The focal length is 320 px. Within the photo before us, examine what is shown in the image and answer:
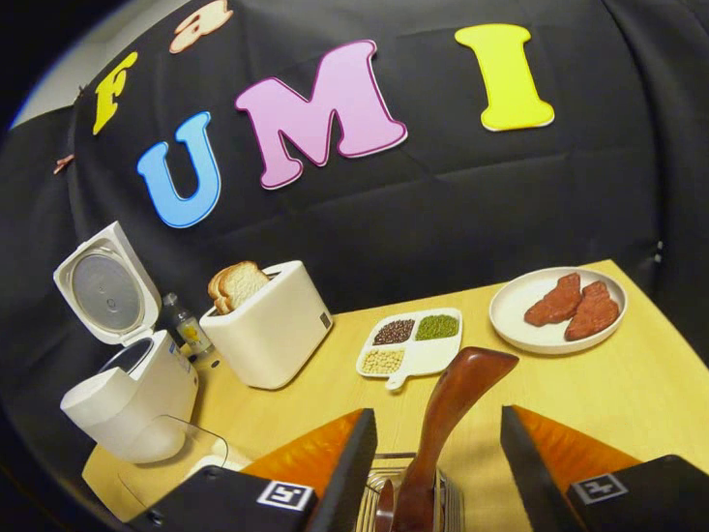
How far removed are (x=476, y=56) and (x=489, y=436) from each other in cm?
72.0

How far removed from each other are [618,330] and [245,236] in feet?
2.676

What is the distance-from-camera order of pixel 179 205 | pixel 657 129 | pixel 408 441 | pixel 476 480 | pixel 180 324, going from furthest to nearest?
pixel 179 205
pixel 180 324
pixel 657 129
pixel 408 441
pixel 476 480

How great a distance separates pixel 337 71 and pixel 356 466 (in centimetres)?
71.4

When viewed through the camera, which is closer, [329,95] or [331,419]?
[331,419]

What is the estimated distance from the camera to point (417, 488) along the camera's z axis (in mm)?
138

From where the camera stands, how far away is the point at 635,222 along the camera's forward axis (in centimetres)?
48.9

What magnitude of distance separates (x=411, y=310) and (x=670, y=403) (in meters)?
0.454

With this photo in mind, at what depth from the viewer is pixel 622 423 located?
0.171m

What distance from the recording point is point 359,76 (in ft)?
1.764

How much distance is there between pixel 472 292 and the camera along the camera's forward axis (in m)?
0.525

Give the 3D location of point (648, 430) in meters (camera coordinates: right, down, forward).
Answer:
(0.250, 0.175, 0.142)

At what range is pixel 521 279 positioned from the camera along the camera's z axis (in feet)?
1.446

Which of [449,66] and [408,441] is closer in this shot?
[408,441]

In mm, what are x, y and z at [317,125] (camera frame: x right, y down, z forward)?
(-96, -340, 609)

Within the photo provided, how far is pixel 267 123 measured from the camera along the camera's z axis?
25.00 inches

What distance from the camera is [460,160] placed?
56.0cm
